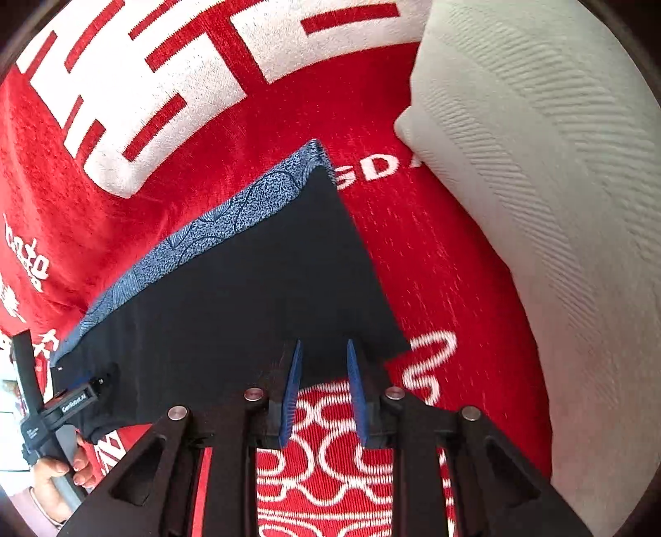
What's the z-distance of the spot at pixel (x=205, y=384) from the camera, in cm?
Roughly 17.3 cm.
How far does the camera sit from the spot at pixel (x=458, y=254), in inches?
About 6.1 in from the camera.
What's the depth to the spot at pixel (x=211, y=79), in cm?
Roughly 14.7 cm from the viewpoint.
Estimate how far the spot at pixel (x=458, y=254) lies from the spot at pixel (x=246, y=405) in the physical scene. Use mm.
Roughly 153 mm.
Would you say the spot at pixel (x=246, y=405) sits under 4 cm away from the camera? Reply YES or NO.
NO.
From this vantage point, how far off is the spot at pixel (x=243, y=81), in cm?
I'd estimate 15.9 cm.
